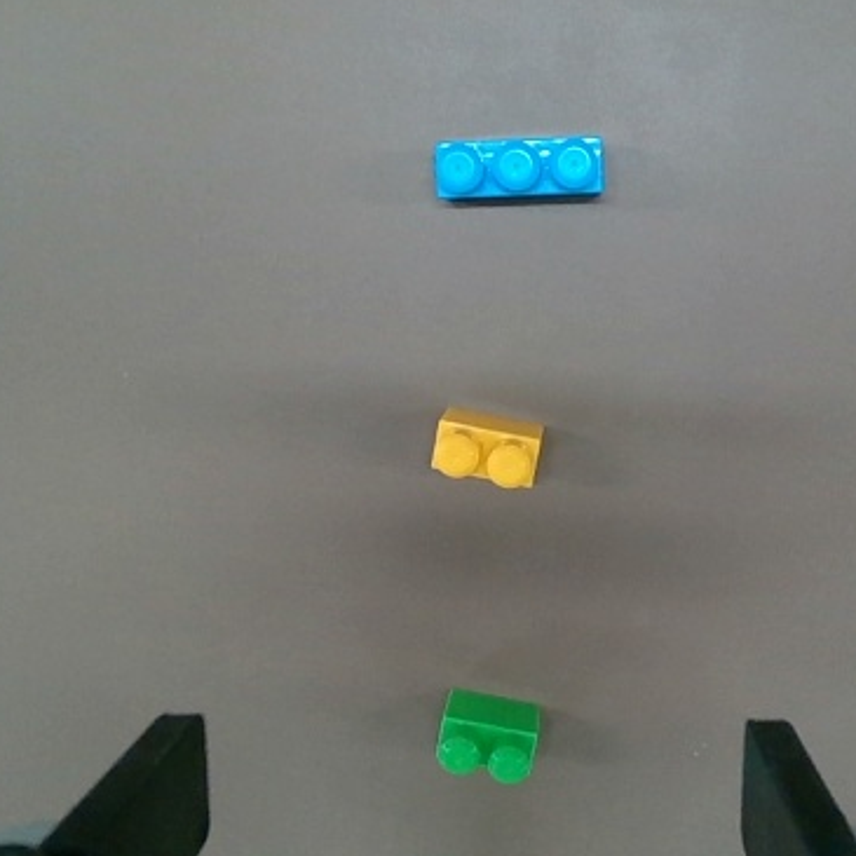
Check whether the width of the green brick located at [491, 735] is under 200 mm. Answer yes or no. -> yes
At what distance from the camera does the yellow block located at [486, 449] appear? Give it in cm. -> 54.6 cm
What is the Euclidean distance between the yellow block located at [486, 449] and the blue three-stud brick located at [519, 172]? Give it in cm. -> 16.3 cm
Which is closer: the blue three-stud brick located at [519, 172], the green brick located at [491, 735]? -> the blue three-stud brick
